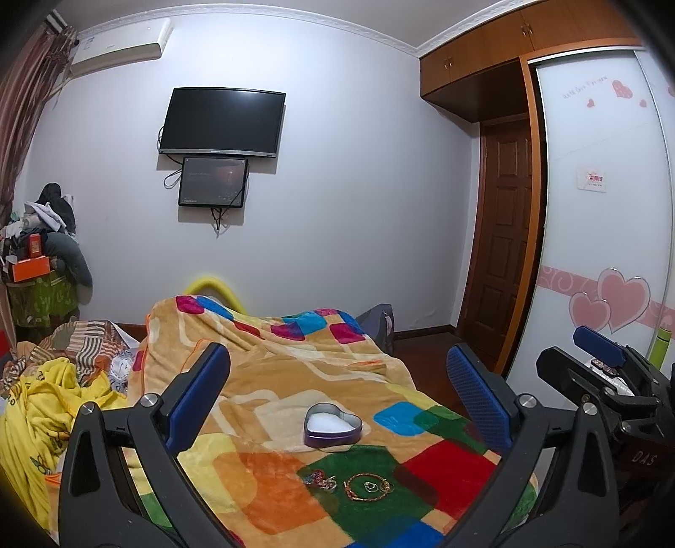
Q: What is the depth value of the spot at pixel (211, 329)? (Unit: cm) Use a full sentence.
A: The spot at pixel (211, 329) lies at roughly 71.1 cm from the camera.
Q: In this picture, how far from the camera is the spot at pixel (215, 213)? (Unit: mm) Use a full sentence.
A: Relative to the camera, the spot at pixel (215, 213) sits at a depth of 1380 mm.
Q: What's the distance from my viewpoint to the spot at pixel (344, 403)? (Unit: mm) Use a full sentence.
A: Along the camera's viewing axis, the spot at pixel (344, 403) is 480 mm out.
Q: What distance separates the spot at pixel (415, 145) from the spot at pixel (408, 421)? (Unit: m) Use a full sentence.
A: Taking depth into account, the spot at pixel (415, 145) and the spot at pixel (408, 421) are 1.881 m apart.
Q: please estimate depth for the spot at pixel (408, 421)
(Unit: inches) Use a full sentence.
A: Seen from the camera, the spot at pixel (408, 421) lies at a depth of 16.7 in.
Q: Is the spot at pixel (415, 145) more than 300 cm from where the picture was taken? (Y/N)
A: N
